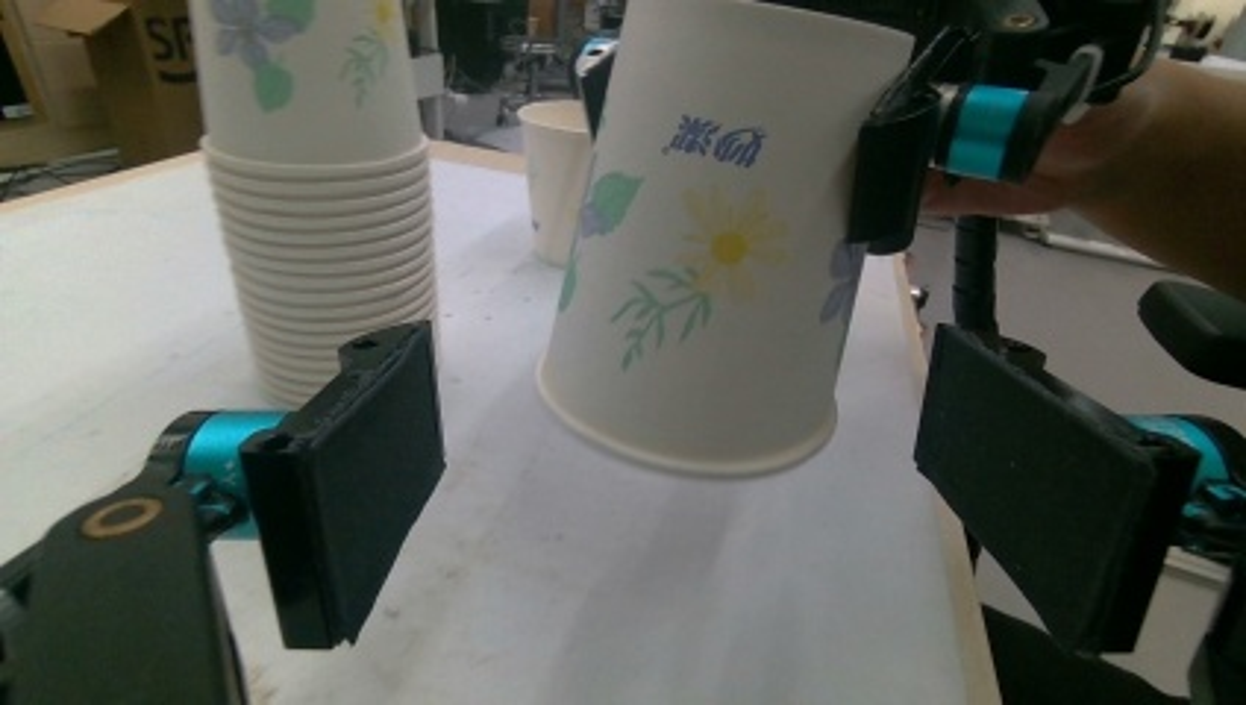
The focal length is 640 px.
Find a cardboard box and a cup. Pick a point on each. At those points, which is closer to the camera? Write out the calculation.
Cardboard box: at (160, 89), depth ≈ 207.0 cm
Cup: at (706, 251), depth ≈ 11.1 cm
Compare the depths: 11.1 < 207.0
Answer: cup
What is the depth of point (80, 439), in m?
0.220
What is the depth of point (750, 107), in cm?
10.3
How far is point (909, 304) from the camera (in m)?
0.381
